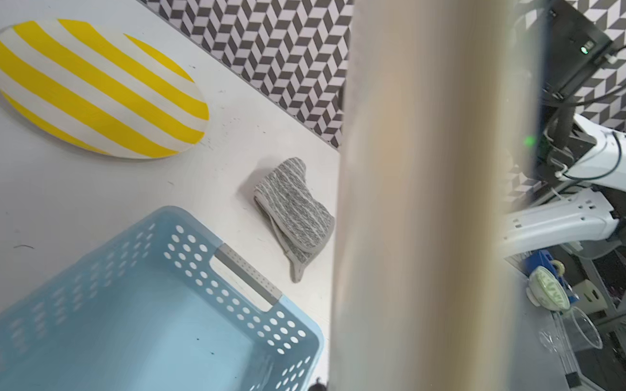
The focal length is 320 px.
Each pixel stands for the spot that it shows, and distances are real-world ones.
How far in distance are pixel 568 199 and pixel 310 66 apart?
0.51 metres

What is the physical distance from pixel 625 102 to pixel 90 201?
0.92 metres

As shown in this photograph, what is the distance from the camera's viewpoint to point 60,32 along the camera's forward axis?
0.49m

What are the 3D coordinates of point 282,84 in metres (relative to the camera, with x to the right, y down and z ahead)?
(-0.067, -0.235, 0.744)

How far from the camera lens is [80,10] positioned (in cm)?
54.4

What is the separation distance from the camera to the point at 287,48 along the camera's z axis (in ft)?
2.29

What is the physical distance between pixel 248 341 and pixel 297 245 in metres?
0.16

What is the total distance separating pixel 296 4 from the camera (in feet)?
2.12

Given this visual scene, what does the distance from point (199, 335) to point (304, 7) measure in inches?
22.89

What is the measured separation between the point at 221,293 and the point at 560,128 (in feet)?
1.26

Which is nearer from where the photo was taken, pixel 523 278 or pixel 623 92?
pixel 623 92

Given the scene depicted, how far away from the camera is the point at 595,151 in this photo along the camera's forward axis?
34.8cm

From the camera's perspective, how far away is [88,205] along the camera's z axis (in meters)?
0.37

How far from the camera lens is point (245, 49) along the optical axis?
2.359ft

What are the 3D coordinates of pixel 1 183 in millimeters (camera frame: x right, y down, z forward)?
(-324, -11, 334)

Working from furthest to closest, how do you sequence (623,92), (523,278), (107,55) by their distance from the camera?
(523,278), (623,92), (107,55)

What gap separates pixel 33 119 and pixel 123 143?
0.10 m

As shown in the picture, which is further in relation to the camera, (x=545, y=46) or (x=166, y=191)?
(x=166, y=191)

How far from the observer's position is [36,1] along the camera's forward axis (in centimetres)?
50.4

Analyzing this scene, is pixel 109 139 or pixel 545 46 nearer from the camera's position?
pixel 545 46

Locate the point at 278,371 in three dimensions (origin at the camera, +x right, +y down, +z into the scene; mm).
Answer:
(-38, 183, 353)

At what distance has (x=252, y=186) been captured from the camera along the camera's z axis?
0.53 m

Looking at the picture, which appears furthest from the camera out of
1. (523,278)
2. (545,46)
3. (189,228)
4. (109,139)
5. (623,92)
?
(523,278)
